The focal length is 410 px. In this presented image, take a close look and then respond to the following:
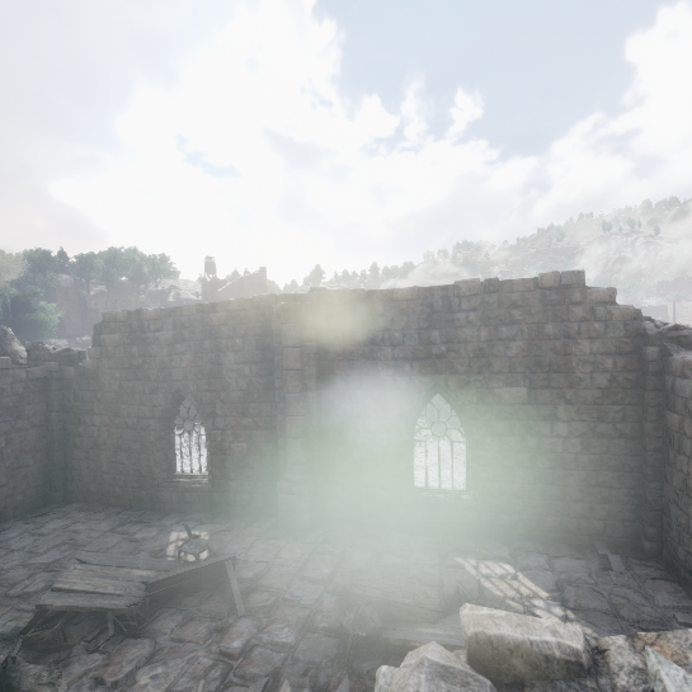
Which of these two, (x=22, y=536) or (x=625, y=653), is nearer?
(x=625, y=653)

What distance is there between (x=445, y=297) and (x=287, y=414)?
18.3 feet

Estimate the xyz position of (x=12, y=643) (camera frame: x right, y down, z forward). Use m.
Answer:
(-6.31, 5.63, 7.65)

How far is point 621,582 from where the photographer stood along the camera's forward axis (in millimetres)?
8628

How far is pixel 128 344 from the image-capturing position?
13.9 meters

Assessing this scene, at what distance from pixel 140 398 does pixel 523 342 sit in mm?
12257

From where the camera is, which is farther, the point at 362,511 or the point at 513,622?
the point at 362,511

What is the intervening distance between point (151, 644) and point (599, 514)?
34.3 ft

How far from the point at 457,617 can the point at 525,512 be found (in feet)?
13.9

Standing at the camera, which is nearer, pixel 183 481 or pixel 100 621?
pixel 100 621

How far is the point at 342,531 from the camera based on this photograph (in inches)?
454

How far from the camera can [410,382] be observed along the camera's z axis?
446 inches

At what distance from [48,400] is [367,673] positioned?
14.1 m

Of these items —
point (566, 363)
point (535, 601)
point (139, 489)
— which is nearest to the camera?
point (535, 601)

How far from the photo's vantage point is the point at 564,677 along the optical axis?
6.28 feet

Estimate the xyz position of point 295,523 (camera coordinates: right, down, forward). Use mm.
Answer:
(-1463, 5153, 11636)

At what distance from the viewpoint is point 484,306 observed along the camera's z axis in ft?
35.0

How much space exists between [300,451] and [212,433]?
10.8 feet

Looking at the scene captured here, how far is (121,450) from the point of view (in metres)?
14.2

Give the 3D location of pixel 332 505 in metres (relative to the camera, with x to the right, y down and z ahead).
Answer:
(-0.42, 4.85, 12.15)

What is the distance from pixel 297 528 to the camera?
38.1 feet

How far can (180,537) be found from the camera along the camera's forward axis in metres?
11.8

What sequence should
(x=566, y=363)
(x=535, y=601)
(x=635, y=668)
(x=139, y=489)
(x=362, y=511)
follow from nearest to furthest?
1. (x=635, y=668)
2. (x=535, y=601)
3. (x=566, y=363)
4. (x=362, y=511)
5. (x=139, y=489)
